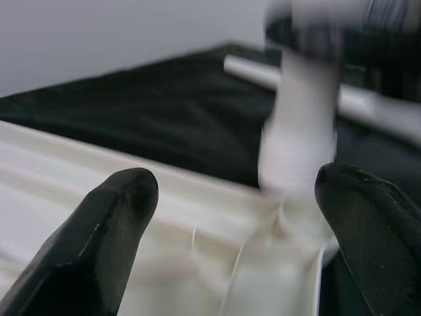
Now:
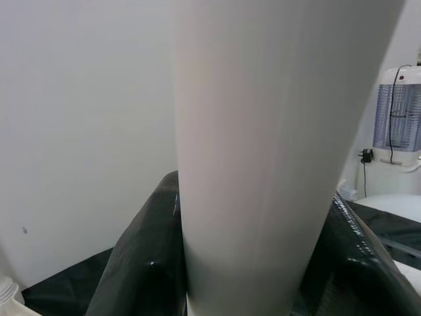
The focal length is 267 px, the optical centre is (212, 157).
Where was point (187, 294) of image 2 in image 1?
moved
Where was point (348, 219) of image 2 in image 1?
on the gripper
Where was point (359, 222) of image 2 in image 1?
on the gripper
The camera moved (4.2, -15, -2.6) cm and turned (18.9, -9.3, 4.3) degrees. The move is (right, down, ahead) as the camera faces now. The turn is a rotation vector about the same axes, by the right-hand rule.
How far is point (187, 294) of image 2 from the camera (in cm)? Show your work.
In image 1: it moved, so can't triangulate
Estimated depth ≈ 6.7 cm
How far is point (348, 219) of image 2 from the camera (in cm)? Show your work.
In image 1: it moves with the camera, so can't triangulate
Estimated depth ≈ 6.2 cm
